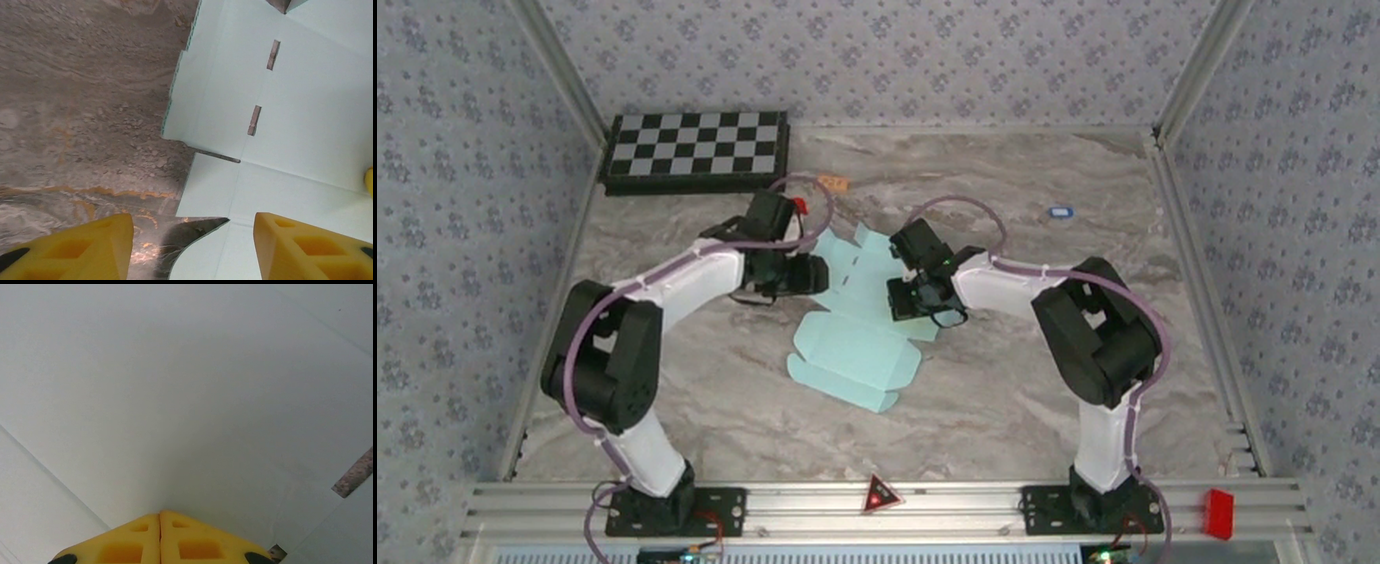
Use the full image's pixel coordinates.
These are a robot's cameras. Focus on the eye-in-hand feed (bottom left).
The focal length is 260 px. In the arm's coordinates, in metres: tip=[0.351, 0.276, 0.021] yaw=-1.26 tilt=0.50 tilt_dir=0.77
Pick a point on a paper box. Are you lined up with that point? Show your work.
Paper box: at (164, 391)
Spot straight below the gripper: (163, 522)
Gap right in the image ≈ 0.002 m
Gap up in the image ≈ 0.048 m
Image right, in the arm's axes = (cos(yaw), sin(yaw)) = (cos(-1.26), sin(-1.26)) = (0.306, -0.952)
Image up, in the arm's axes = (-sin(yaw), cos(yaw)) = (0.952, 0.306)
Move = gap right × image right + gap up × image up = 0.002 × (0.306, -0.952) + 0.048 × (0.952, 0.306) = (0.046, 0.013) m
Goal = tip + move = (0.351, 0.276) + (0.046, 0.013) = (0.397, 0.289) m
Distance to move = √(0.046² + 0.013²) = 0.048 m
Lined up (within 0.02 m)? 0.048 ≥ 0.02, so no
